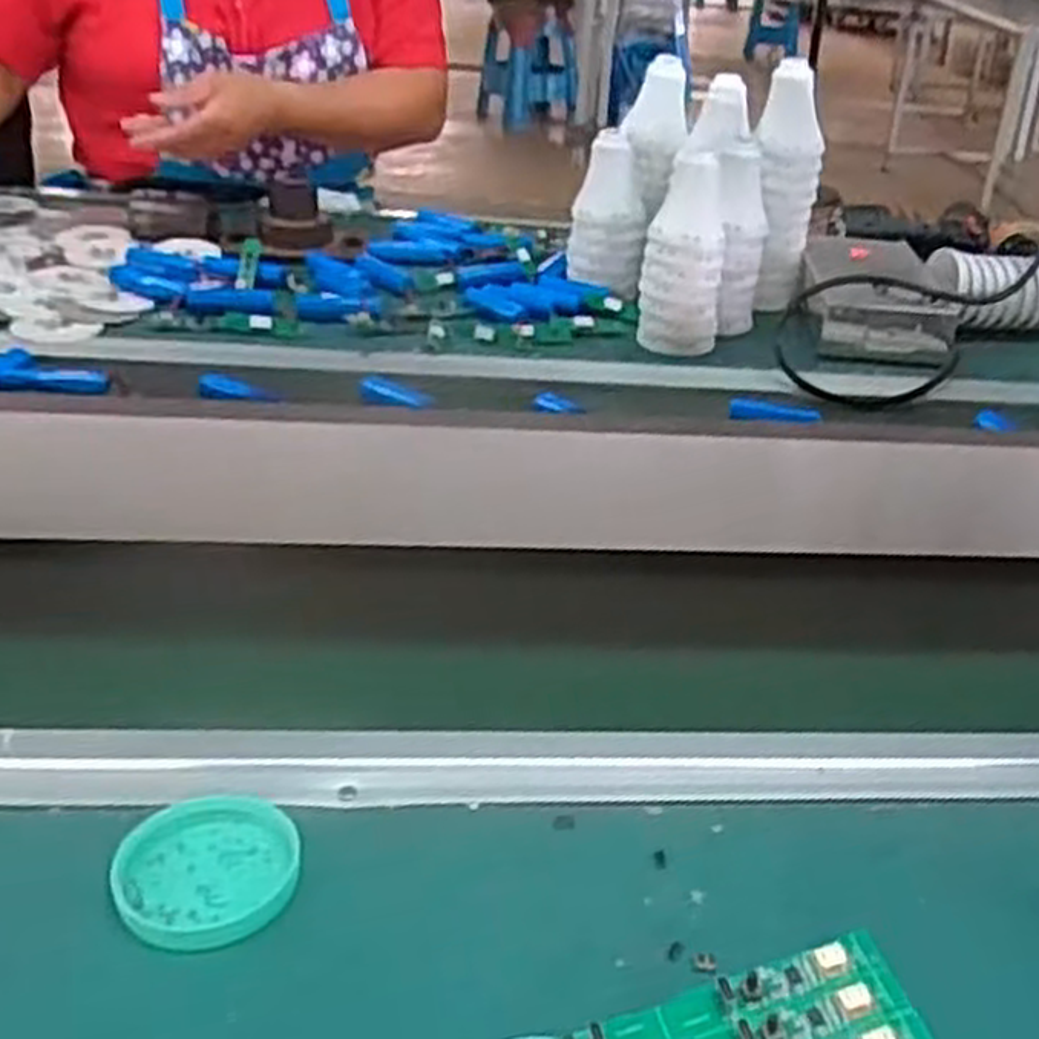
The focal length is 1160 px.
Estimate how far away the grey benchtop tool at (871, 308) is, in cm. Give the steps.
Opposite edges: (806, 306), (959, 306)
Actual size parallel to the image plane ≈ 13.9 cm
Size in the image = 959 - 806 = 153 px
Distance from the camera = focal length × actual size / size in the image = 1160 × 13.9 / 153 = 105.4 cm
